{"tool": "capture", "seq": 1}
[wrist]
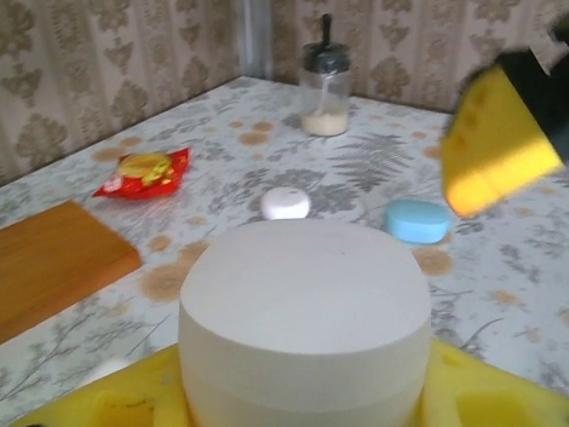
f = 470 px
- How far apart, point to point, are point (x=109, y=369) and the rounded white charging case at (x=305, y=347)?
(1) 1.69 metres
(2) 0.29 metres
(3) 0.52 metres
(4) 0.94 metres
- (2) 0.29 metres
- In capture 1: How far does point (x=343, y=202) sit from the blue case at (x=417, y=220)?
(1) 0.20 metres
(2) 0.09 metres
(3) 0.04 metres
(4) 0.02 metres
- (2) 0.09 metres
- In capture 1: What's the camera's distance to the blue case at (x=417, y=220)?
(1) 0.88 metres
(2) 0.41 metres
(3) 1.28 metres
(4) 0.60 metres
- (2) 0.41 metres
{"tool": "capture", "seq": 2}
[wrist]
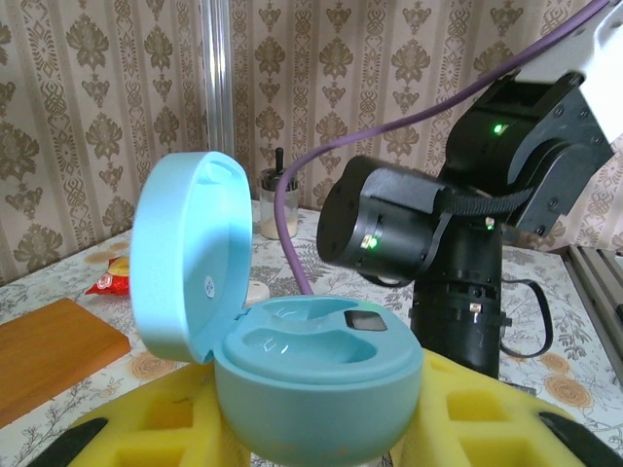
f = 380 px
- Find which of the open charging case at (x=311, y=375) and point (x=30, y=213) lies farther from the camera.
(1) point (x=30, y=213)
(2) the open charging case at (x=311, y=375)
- (1) point (x=30, y=213)
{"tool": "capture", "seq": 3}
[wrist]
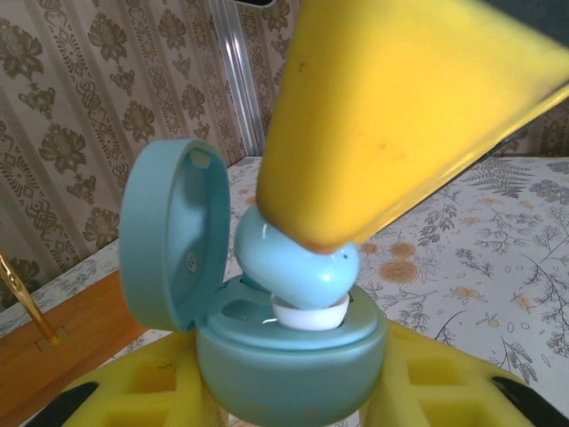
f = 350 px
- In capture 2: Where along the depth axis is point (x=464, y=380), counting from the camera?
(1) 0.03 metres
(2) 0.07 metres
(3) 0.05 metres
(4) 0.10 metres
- (2) 0.07 metres
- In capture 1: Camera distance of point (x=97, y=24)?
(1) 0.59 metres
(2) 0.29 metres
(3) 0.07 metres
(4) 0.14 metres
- (1) 0.59 metres
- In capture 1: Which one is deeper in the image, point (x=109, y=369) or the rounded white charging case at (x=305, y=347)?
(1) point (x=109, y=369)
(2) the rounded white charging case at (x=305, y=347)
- (1) point (x=109, y=369)
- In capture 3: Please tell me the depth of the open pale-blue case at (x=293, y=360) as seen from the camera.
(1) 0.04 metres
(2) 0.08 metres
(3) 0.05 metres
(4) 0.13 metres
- (3) 0.05 metres
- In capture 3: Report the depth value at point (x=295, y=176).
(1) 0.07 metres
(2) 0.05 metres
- (2) 0.05 metres
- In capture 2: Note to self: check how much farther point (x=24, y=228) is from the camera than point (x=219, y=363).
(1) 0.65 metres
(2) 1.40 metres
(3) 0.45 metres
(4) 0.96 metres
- (3) 0.45 metres
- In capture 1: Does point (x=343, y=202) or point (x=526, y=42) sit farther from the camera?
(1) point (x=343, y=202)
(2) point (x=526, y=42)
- (2) point (x=526, y=42)
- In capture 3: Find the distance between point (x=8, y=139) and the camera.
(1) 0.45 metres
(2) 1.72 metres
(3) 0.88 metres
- (1) 0.45 metres
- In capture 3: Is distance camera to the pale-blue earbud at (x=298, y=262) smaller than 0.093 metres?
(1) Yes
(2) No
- (1) Yes
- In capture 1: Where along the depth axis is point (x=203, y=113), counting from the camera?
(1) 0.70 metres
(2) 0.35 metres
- (1) 0.70 metres
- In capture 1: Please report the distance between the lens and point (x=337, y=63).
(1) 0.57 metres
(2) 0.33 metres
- (1) 0.57 metres
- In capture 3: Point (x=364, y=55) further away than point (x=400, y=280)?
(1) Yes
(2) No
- (2) No
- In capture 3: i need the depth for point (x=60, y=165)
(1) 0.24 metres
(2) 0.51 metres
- (2) 0.51 metres
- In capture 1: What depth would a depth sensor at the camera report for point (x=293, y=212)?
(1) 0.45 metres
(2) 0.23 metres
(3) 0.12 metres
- (1) 0.45 metres
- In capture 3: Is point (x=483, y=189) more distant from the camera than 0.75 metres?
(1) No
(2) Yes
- (1) No
